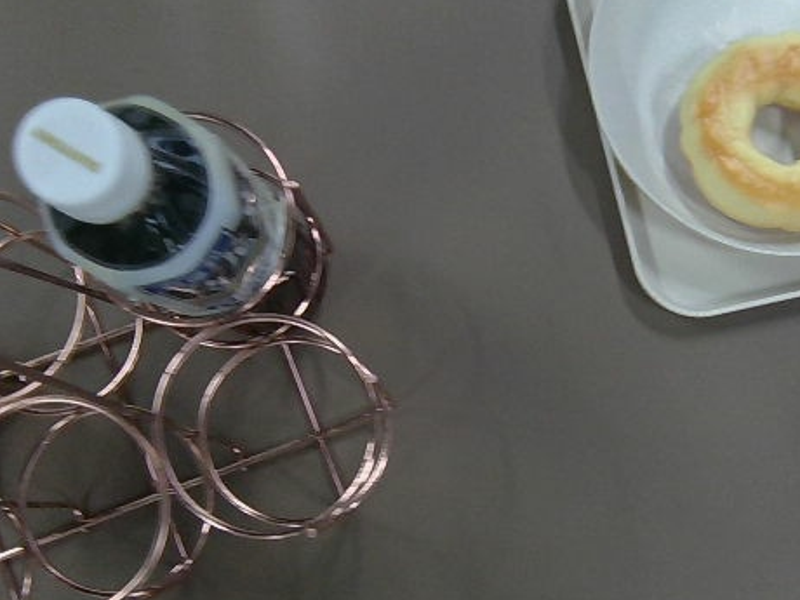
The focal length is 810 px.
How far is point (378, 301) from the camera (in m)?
0.43
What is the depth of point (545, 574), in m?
0.42
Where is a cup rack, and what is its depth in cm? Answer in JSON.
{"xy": [56, 543], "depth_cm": 41.9}
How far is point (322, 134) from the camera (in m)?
0.44
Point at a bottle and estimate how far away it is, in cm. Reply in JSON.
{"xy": [148, 204], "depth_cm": 23.6}
